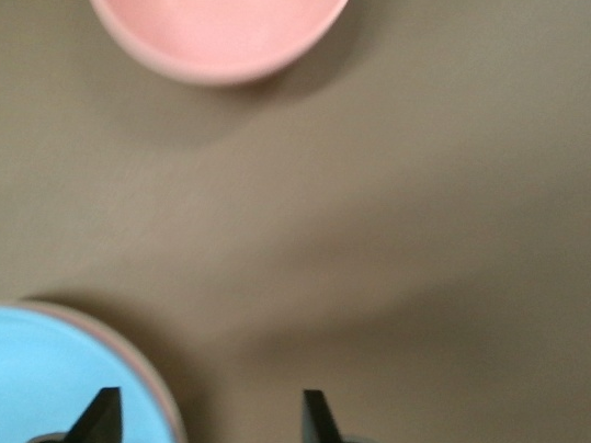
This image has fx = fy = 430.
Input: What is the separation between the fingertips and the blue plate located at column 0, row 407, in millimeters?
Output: 190
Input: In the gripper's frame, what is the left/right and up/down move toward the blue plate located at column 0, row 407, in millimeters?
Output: left 147 and down 53
